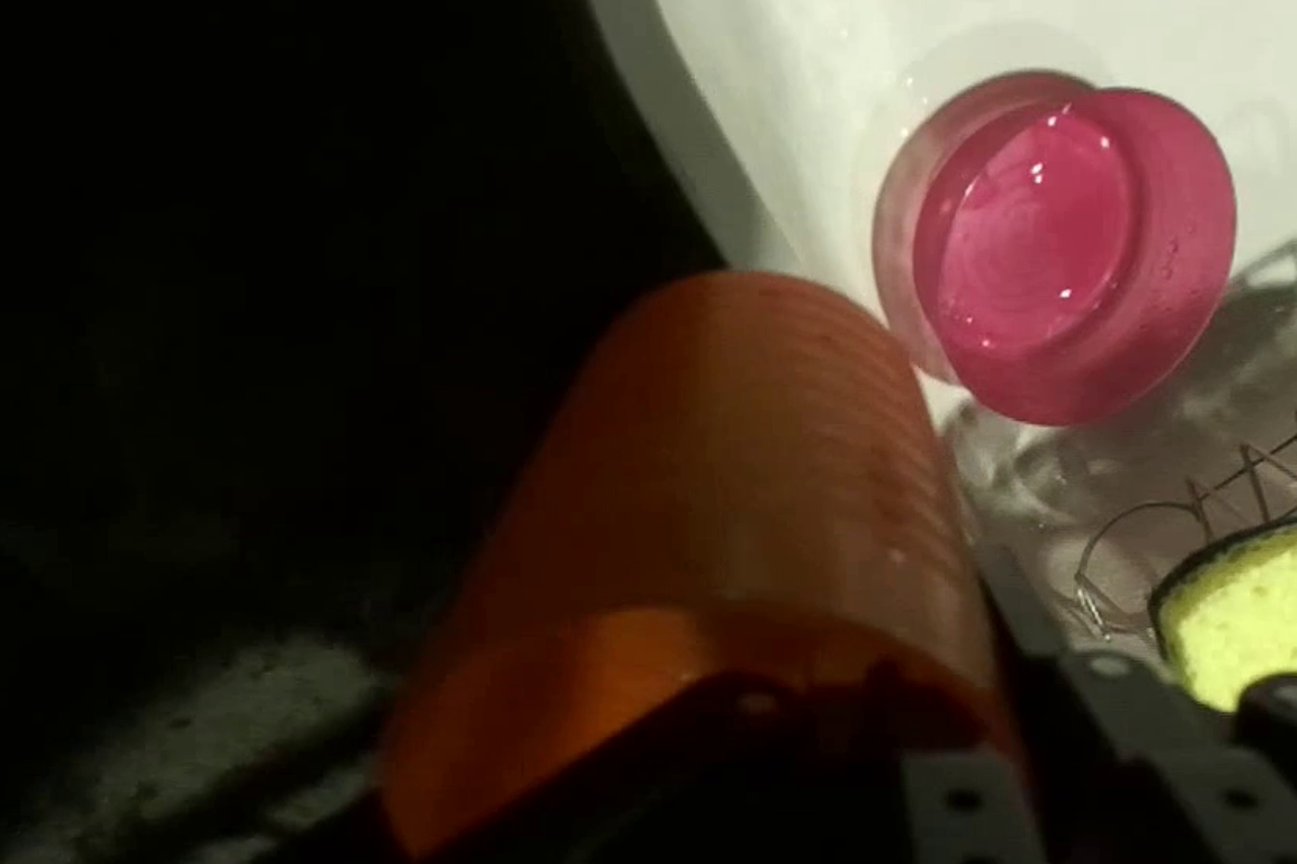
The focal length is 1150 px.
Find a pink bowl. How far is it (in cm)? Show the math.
Position in the image: (1058, 196)
Opposite edges: (877, 214), (1225, 284)
Span in the image = √((1225 - 877)² + (284 - 214)²) = 355 px
Real span ≈ 13.2 cm
Depth = focal length · real span / span in the image = 1150 · 13.2 / 355 = 42.8 cm
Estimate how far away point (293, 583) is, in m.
0.199
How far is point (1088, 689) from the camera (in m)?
0.123
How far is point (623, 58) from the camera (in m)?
0.177
